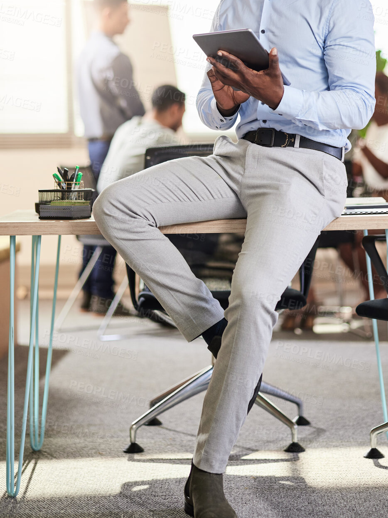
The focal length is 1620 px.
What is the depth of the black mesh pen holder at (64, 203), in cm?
463.6
